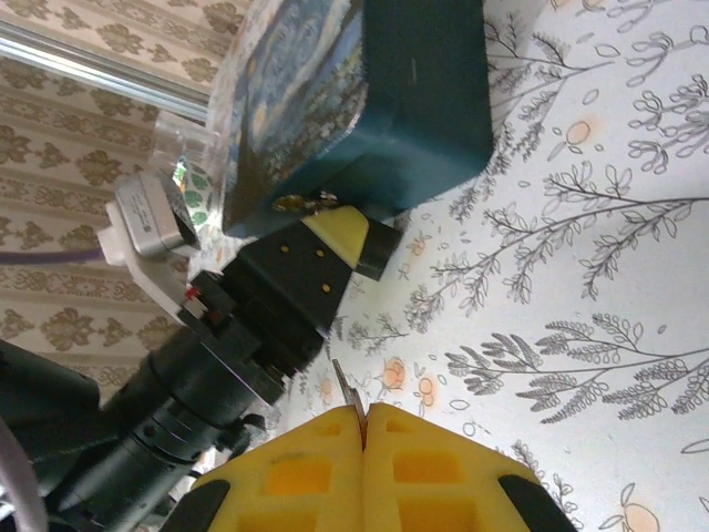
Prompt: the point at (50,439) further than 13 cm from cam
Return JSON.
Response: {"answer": true}

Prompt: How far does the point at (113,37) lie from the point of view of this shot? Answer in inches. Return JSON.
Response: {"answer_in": 28.9}

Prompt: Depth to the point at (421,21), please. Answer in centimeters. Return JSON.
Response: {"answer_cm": 18.3}

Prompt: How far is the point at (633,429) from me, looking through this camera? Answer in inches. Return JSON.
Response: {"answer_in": 5.3}

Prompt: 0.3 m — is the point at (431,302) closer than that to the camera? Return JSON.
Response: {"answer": true}

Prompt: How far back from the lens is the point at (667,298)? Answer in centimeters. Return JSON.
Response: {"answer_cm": 13.2}

